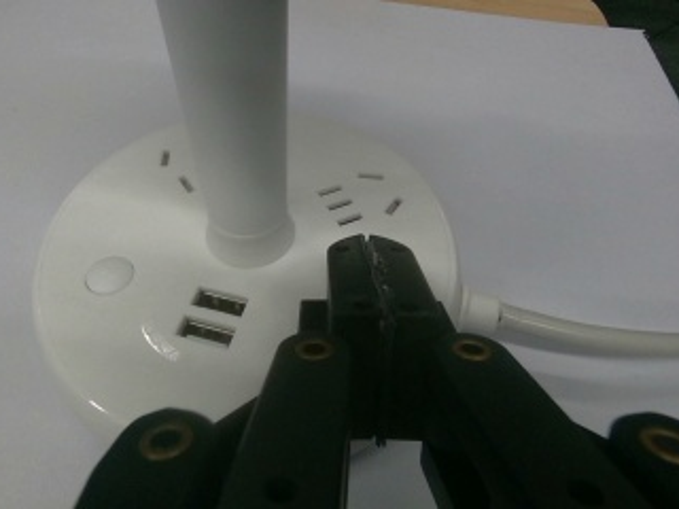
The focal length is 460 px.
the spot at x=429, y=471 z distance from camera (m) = 0.074
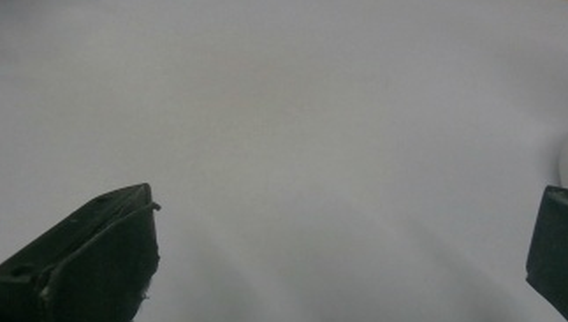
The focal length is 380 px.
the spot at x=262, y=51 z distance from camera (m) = 0.271
